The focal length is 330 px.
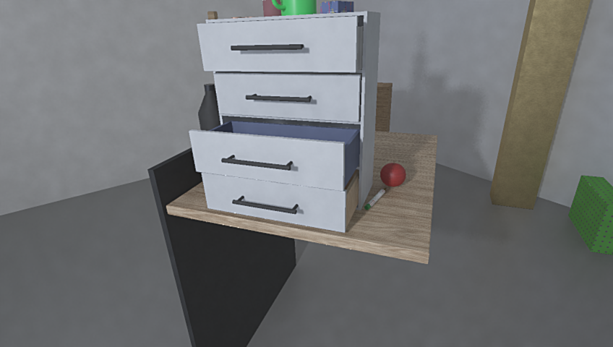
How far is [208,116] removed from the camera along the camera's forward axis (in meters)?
0.938

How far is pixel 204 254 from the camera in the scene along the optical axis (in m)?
1.154

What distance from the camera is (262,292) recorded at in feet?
5.349

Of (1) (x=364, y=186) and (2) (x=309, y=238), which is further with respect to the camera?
(1) (x=364, y=186)

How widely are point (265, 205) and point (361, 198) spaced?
0.827ft

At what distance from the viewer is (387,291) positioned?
1822mm

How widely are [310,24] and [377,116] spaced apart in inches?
82.11

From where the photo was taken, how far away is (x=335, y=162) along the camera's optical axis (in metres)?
0.695

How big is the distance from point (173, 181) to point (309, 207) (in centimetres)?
44.0

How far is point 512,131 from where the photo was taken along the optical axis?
237.8 cm

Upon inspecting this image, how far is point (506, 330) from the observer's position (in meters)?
1.566

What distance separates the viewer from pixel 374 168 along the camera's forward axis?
1133 mm

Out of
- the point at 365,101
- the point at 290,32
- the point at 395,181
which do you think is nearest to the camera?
the point at 290,32

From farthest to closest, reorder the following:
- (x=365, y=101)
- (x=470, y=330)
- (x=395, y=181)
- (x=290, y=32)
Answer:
1. (x=470, y=330)
2. (x=395, y=181)
3. (x=365, y=101)
4. (x=290, y=32)

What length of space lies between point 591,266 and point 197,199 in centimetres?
225.3

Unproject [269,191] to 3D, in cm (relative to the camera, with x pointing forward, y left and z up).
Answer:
(80.9, 8.9, -4.5)

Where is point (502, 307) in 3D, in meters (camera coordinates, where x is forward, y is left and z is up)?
(1.692, -0.992, -0.680)

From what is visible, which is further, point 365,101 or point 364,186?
point 364,186

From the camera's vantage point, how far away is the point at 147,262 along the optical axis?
2.134m

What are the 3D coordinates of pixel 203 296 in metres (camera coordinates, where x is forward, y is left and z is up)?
(1.178, 0.364, -0.432)

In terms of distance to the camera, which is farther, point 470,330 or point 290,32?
point 470,330

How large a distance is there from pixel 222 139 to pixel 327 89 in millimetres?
271

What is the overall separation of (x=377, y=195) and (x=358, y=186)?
0.100 m
